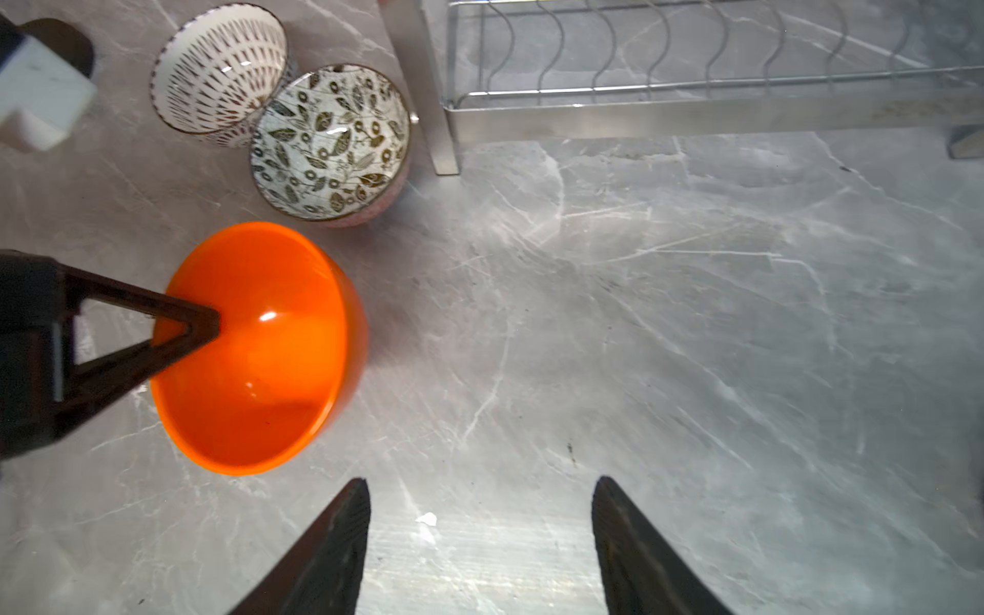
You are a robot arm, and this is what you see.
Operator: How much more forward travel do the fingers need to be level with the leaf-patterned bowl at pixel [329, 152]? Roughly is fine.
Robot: 24cm
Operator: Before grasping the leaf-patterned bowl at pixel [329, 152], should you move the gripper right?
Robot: no
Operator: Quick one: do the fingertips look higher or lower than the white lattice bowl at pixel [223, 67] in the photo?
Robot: lower
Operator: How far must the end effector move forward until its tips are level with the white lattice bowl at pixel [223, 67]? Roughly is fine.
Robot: 29cm
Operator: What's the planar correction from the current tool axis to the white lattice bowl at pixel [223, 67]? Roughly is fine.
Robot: 23cm to the left / 12cm up
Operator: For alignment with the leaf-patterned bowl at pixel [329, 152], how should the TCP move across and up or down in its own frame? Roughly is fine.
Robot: 13cm to the left / 6cm up
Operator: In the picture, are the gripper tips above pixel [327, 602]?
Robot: yes
